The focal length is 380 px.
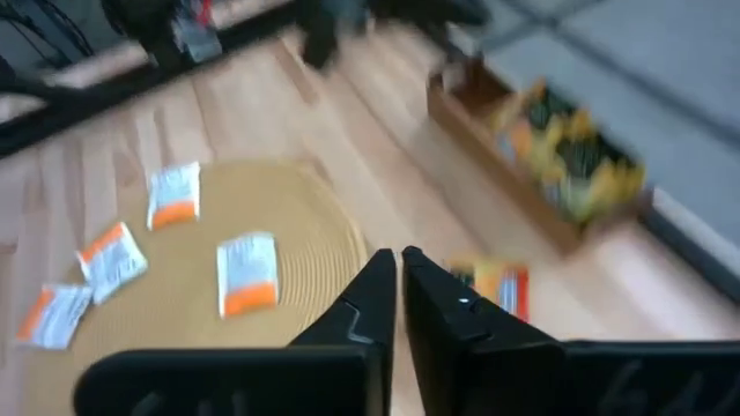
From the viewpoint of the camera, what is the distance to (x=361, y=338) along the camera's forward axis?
0.197ft

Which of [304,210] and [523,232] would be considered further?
[304,210]

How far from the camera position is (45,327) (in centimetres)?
39.8

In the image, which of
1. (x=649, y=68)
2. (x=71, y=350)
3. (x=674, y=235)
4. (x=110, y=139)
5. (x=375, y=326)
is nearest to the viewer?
(x=375, y=326)

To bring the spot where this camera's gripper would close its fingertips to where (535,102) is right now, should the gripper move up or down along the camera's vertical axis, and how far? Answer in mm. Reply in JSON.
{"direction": "up", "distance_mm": 123}

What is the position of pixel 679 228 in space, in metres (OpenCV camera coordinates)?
(0.274, 0.021, 0.328)

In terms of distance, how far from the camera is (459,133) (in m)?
0.42

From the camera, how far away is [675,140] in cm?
135.2

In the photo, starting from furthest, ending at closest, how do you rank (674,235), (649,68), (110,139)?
(649,68) → (110,139) → (674,235)

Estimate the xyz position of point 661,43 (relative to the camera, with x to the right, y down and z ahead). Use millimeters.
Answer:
(1280, -705, 1624)

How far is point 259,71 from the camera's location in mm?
598

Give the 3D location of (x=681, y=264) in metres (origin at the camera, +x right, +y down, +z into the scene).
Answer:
(0.273, 0.052, 0.324)

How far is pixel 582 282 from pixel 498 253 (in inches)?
2.93

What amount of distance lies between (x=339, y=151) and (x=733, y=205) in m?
1.40

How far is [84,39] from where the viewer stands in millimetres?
1390

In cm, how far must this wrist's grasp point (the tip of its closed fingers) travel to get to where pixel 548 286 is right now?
27.8

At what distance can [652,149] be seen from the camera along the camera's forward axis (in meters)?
1.35

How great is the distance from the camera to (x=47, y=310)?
409 millimetres

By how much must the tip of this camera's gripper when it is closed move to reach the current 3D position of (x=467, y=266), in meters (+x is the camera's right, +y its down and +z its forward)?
(0.083, 0.040, 0.248)

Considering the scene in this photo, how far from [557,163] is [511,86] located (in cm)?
14.2

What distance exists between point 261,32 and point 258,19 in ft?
0.14

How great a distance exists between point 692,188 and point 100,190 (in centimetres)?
161.9

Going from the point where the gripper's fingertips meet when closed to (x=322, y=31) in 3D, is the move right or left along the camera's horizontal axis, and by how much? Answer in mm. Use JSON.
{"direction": "left", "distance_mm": 36}

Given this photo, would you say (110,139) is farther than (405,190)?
Yes

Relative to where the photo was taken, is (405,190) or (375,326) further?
(405,190)

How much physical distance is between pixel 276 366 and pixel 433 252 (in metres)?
0.35

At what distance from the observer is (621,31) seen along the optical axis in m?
1.71
